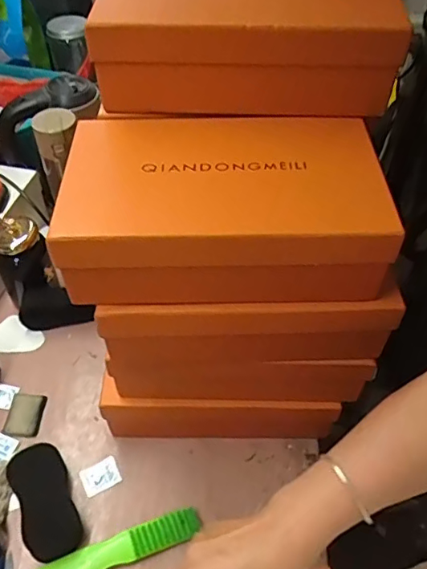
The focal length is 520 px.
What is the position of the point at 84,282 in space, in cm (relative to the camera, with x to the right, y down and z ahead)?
(-11.3, -0.2, 45.3)

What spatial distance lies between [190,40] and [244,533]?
1.334 feet

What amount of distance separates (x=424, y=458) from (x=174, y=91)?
39.2 centimetres

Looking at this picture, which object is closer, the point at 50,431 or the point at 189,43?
the point at 189,43

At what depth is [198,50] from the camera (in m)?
0.46

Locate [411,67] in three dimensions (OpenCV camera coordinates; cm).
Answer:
(30.1, -33.1, 78.8)

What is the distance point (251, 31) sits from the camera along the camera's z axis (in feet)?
1.44

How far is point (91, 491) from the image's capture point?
25.21 inches

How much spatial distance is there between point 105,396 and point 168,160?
0.29 m

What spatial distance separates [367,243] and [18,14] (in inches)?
35.41

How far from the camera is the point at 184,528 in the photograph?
1.999 feet

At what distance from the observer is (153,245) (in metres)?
0.42

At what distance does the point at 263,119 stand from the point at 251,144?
0.04 meters

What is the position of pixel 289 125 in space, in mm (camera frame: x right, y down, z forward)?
(76, -160, 521)

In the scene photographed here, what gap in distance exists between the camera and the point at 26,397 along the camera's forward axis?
71.2 cm

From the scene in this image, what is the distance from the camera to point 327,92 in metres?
0.51

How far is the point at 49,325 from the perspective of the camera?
78.7 cm

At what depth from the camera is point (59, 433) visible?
2.280ft

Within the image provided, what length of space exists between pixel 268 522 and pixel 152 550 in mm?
265

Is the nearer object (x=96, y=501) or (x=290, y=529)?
(x=290, y=529)

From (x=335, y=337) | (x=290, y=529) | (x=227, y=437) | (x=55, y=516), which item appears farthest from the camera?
(x=227, y=437)

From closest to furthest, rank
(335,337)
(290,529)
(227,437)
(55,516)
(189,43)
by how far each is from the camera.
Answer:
(290,529), (189,43), (335,337), (55,516), (227,437)
